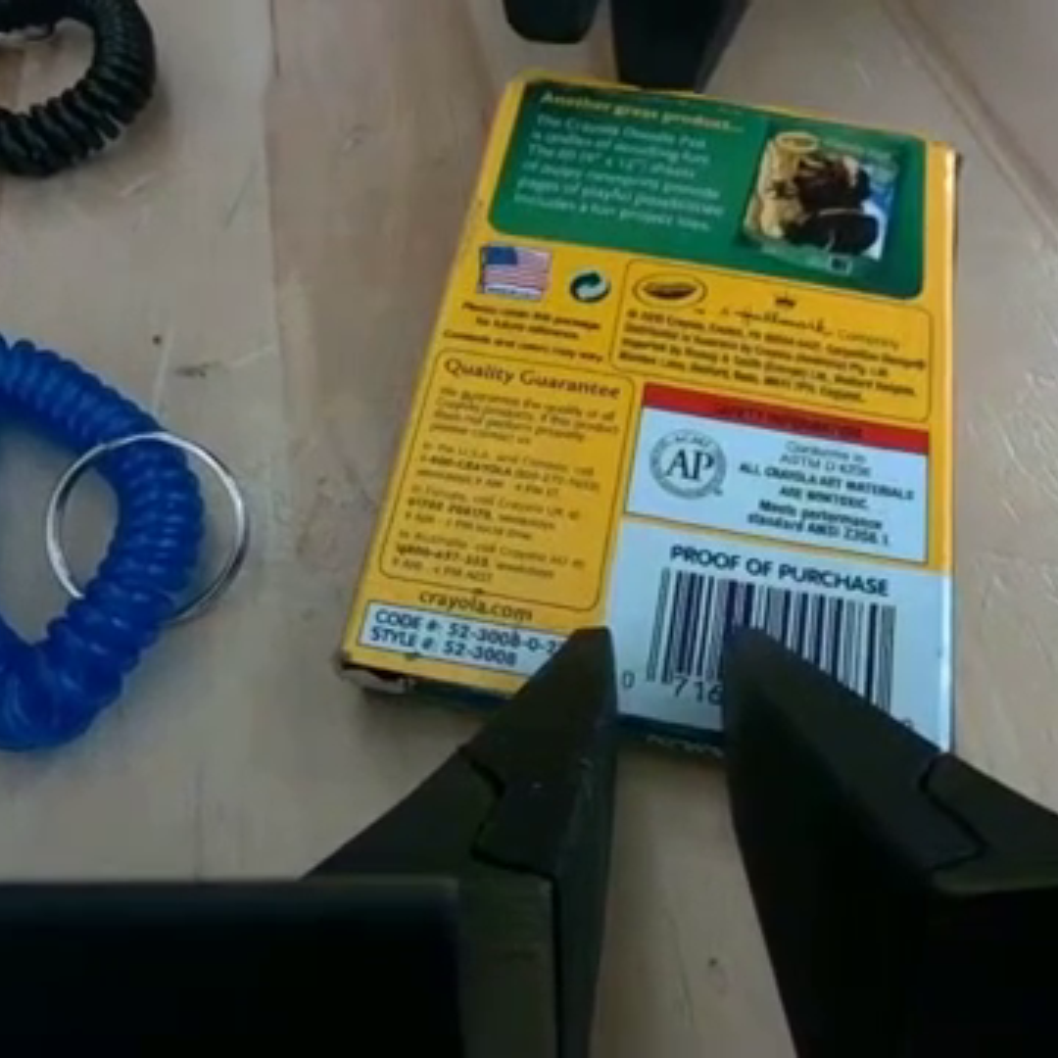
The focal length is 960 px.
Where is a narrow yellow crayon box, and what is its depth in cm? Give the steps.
Pixel: (674, 471)
Endpoints: (423, 371), (950, 463)
Span in the image = √((950 - 423)² + (463 - 371)²) = 535 px
True span ≈ 7.3 cm
Distance from the camera = focal length × true span / span in the image = 960 × 7.3 / 535 = 13.1 cm
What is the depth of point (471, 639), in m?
0.12
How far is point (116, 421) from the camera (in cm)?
12.7
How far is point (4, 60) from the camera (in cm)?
17.8
